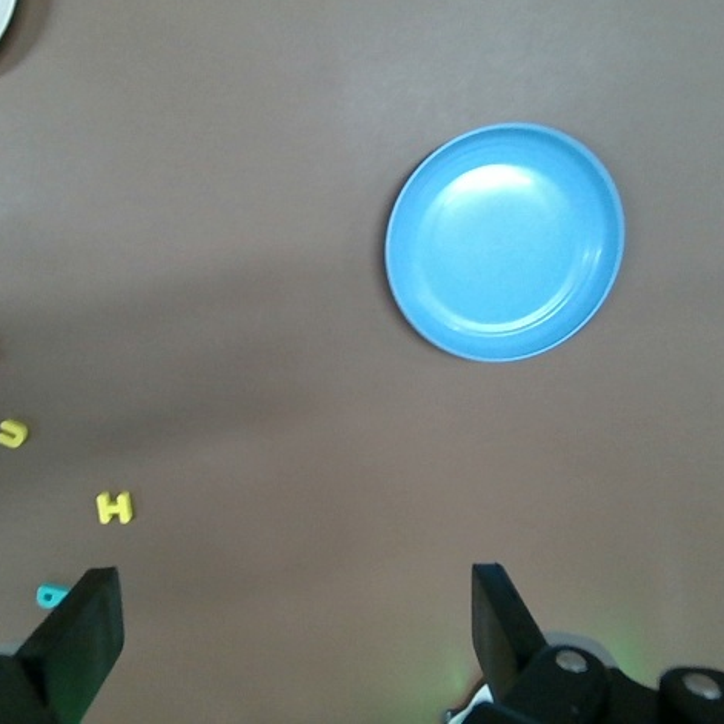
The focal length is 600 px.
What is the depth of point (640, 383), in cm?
55.2
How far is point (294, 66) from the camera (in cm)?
47.9
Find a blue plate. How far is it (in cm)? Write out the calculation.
Location: (503, 240)
Endpoints: (385, 242), (624, 242)
Apparent size = 624 - 385 = 239 px
True size ~ 20.0 cm
Distance from the camera = focal length * true size / apparent size = 600 * 20.0 / 239 = 50.2 cm
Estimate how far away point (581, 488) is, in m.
0.585
